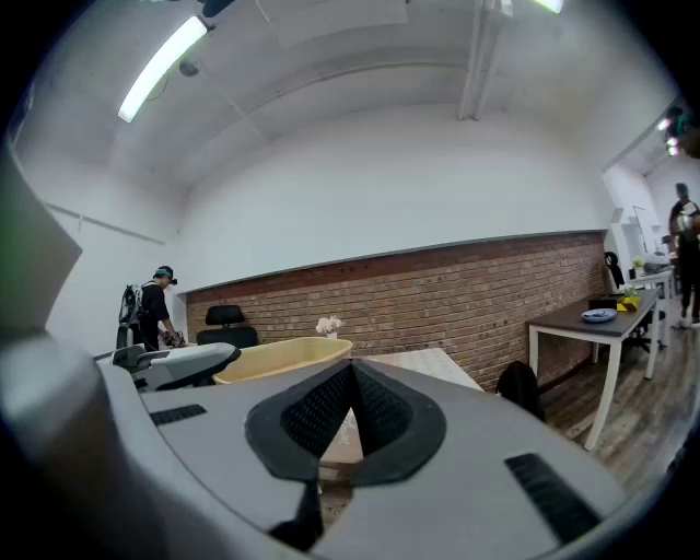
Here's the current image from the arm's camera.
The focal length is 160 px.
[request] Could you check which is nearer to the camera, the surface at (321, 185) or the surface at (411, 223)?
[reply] The surface at (411, 223).
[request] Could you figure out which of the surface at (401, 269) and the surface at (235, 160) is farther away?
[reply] The surface at (235, 160).
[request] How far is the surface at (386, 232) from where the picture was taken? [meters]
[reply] Roughly 1.16 m.
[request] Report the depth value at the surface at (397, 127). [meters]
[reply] Roughly 1.27 m.
